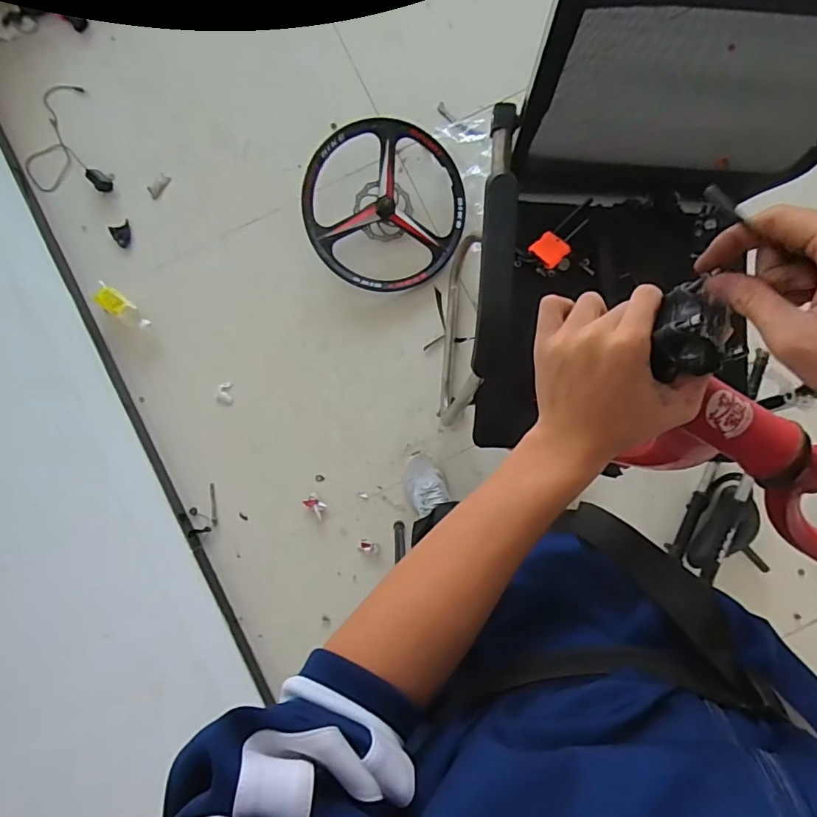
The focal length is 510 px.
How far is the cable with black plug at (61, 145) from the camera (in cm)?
134.9
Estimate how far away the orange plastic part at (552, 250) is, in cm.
88.0
